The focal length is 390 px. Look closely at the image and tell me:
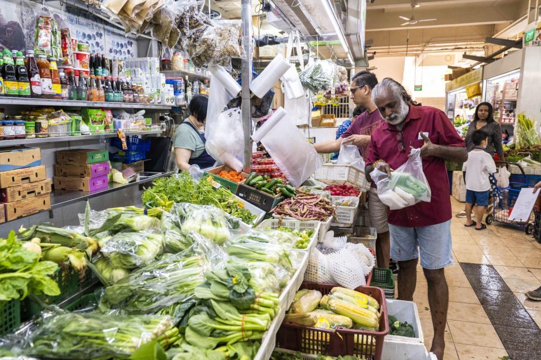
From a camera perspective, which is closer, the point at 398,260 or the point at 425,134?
the point at 425,134

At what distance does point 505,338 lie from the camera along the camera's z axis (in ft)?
11.7

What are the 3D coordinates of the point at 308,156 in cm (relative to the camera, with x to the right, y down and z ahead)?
(37, -23, 382)

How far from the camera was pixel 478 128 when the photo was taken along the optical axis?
779 centimetres

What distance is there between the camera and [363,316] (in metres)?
2.16

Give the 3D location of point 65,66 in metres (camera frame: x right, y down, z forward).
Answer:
(-2.08, -1.15, 3.99)

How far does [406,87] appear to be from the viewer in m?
24.7

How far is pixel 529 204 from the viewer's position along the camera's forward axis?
617cm

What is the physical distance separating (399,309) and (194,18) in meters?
2.63

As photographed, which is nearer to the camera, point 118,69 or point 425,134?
point 425,134

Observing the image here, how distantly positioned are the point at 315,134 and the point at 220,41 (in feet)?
17.9

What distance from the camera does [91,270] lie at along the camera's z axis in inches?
68.7

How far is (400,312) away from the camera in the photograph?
2799mm

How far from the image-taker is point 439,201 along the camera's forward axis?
2936 mm

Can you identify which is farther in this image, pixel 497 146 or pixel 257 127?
pixel 497 146

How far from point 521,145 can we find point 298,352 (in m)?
7.83

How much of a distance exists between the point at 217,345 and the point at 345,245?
73.7 inches

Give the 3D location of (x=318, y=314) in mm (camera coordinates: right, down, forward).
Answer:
(268, 748, 2188)

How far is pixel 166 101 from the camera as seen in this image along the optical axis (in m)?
5.53

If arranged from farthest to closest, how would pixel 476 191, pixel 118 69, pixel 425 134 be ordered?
pixel 476 191 > pixel 118 69 > pixel 425 134

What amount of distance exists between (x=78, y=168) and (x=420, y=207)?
361 cm

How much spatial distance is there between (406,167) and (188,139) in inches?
90.4

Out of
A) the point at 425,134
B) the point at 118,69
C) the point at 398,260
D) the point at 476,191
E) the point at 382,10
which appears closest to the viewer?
the point at 425,134
